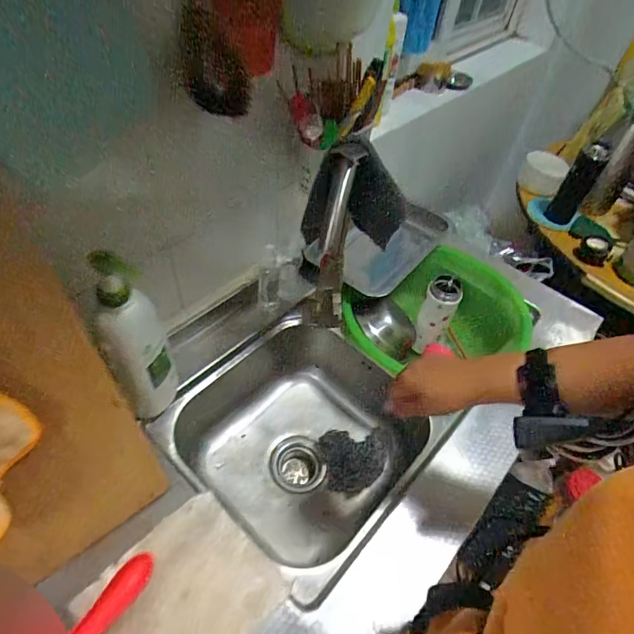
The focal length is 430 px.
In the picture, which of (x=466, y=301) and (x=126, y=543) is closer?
(x=126, y=543)

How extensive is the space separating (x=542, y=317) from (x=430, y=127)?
463mm

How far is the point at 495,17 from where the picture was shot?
948 mm

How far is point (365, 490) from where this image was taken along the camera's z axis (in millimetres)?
782

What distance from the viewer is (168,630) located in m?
0.487

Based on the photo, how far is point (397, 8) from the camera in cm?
61.4

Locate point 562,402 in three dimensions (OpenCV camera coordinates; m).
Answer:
(0.253, 0.088, 0.448)

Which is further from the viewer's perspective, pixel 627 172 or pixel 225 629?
pixel 627 172

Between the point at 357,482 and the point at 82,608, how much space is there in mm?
453

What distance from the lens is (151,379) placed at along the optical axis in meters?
0.589

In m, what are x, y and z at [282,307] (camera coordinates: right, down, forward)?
(-0.064, -0.018, 0.808)

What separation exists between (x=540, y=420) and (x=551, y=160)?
0.828 m

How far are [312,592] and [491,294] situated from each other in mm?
623

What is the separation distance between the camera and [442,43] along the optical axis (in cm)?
83.8

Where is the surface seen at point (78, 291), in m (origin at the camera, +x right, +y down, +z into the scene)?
(-0.255, -0.028, 0.465)

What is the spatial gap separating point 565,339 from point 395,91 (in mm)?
589

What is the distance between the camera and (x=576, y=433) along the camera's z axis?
17.43 inches

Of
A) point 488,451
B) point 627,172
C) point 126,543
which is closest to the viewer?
point 126,543

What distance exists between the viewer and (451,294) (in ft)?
2.547

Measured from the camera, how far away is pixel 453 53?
0.890 meters

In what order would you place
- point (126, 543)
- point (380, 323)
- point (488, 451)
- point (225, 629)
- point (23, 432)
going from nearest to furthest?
point (23, 432), point (225, 629), point (126, 543), point (488, 451), point (380, 323)

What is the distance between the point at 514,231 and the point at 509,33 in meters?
0.464
